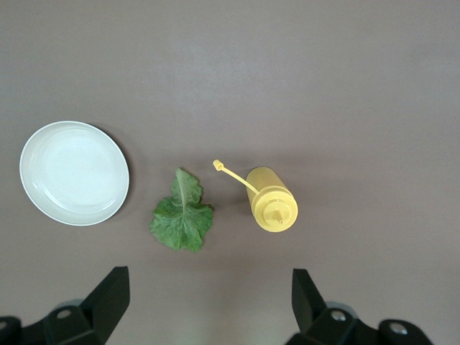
If you walked around to the far side and faced the camera, would the yellow squeeze bottle at (272, 205) be on your right or left relative to the green lettuce leaf?
left

Should I advise someone starting from the yellow squeeze bottle at (272, 205) to search to the right in the image for the green lettuce leaf?
no

Which way should the camera pan to push the cream-white plate at (74, 173) further from the centre of the view, right or left?
right

